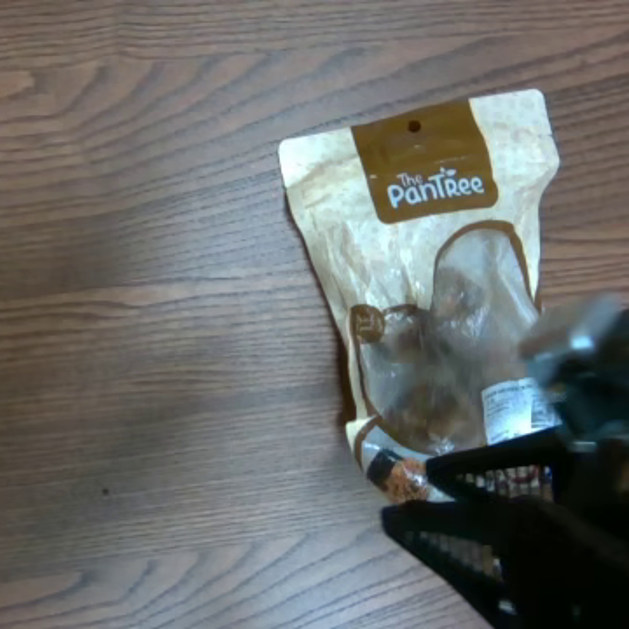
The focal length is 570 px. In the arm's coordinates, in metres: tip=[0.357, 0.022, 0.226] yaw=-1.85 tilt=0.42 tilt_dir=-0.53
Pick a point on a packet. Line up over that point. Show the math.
Packet: pixel (414, 186)
Where the gripper would land: (186, 353)
Offset right in the image ≈ 0.130 m
Offset up in the image ≈ 0.098 m
Image right, in the arm's axes = (cos(yaw), sin(yaw)) = (cos(-1.85), sin(-1.85)) = (-0.276, -0.961)
Image up, in the arm's axes = (-sin(yaw), cos(yaw)) = (0.961, -0.276)
Move = offset right × image right + offset up × image up = 0.130 × (-0.276, -0.961) + 0.098 × (0.961, -0.276) = (0.058, -0.152) m
Target = tip + move = (0.357, 0.022) + (0.058, -0.152) = (0.415, -0.130) m
Distance to move = √(0.058² + (-0.152)²) = 0.163 m
Already lined up (within 0.02 m)? 0.163 ≥ 0.02, so no
